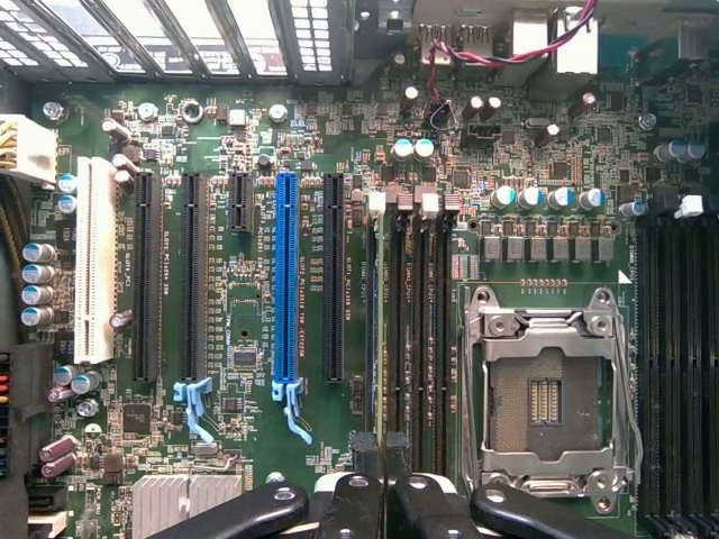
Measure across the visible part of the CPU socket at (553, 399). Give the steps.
Physical span ~ 7.8 cm
Edge pixels: (462, 398), (629, 401)
Span in pixels = sqrt((629 - 462)**2 + (401 - 398)**2) = 167 px
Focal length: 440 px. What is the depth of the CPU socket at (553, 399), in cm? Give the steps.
Depth = focal length * physical span / span in pixels = 440 * 7.8 / 167 = 20.6 cm
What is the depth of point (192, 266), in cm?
19.3
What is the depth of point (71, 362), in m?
0.193
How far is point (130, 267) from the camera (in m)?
0.198
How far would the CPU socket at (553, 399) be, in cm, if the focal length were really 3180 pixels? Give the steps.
Depth = focal length * physical span / span in pixels = 3180 * 7.8 / 167 = 148.5 cm
